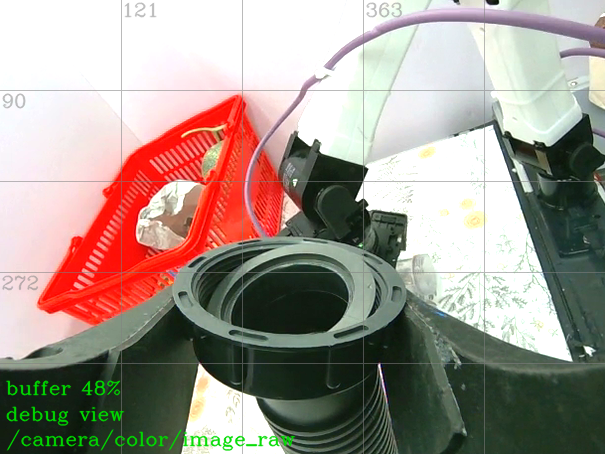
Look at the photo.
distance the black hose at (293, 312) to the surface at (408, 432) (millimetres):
59
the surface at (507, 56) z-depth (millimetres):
382
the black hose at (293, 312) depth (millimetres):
145
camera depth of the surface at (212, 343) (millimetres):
97
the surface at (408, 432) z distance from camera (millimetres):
101
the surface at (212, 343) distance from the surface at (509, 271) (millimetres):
516
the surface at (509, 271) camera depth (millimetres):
518
